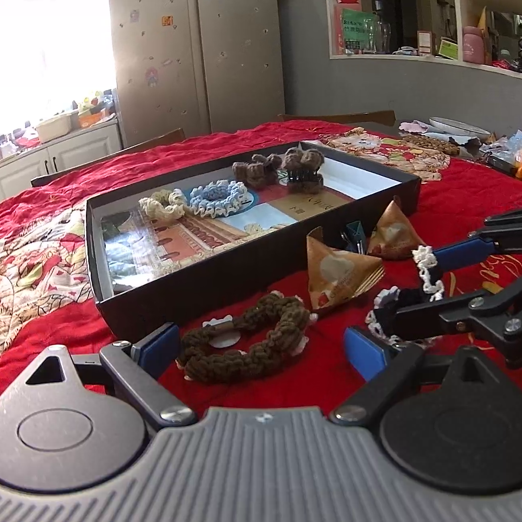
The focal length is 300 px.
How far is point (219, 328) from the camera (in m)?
0.174
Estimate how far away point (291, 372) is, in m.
0.154
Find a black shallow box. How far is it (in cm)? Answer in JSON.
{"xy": [242, 270], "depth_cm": 19.8}
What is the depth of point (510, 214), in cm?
16.2
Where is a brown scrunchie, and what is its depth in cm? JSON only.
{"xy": [231, 367], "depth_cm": 14.6}
